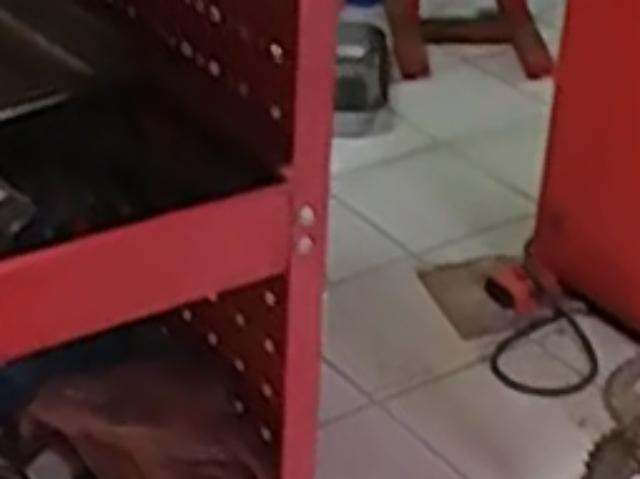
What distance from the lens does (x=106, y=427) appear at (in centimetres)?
103.2

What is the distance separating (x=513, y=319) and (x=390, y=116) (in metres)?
0.516

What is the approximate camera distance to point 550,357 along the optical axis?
146.7cm

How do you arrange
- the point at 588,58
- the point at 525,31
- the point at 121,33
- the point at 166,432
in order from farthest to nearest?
1. the point at 525,31
2. the point at 588,58
3. the point at 121,33
4. the point at 166,432

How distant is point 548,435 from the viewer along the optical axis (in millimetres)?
1369

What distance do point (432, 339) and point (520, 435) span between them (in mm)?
156

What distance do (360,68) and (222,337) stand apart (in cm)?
97.2

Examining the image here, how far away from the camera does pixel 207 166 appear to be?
1.136 m

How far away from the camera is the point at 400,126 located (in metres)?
1.932

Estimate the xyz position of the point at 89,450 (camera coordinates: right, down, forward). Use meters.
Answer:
(-0.165, 0.150, 1.047)

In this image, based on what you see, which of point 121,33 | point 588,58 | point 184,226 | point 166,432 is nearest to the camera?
point 184,226

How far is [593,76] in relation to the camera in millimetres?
1453

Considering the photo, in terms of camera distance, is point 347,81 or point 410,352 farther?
point 347,81

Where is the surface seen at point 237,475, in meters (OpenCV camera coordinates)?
(-0.058, 0.165, 1.025)

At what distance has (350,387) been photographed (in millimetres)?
1408

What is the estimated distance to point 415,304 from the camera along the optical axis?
1.527m

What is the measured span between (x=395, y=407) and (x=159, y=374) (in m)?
0.361

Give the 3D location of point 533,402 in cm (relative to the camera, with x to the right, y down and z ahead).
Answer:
(20.8, 15.9, 141.9)

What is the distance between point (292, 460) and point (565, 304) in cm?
58.5

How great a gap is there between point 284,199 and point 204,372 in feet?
0.806

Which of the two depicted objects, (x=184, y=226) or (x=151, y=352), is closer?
(x=184, y=226)

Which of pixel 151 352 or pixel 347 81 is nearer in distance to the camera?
pixel 151 352

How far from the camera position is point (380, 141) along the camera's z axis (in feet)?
6.012
